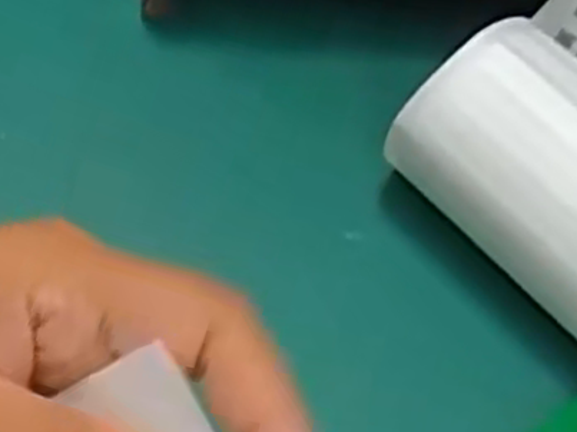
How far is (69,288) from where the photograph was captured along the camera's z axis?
0.593 ft

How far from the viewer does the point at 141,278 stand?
183 mm

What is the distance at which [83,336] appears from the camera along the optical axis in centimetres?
18.2

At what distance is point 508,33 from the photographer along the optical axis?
0.269 meters

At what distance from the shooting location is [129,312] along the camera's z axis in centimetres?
18.1

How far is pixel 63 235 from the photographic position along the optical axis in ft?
0.617

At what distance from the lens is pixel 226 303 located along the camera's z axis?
0.586 feet
